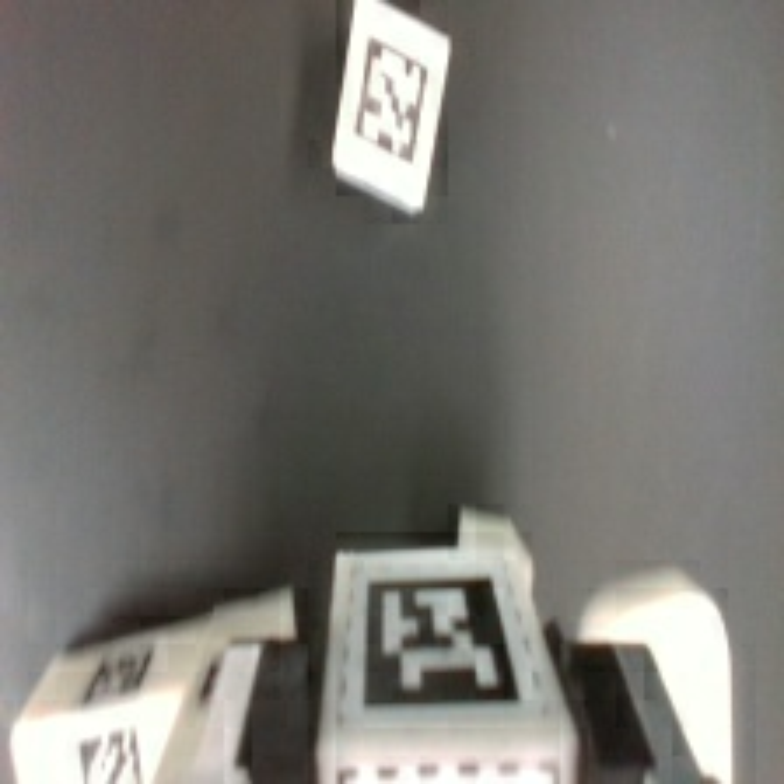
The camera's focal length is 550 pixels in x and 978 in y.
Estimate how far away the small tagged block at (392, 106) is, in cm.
18.0
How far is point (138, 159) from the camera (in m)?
0.203
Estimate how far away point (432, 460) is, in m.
0.222
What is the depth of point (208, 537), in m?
0.216
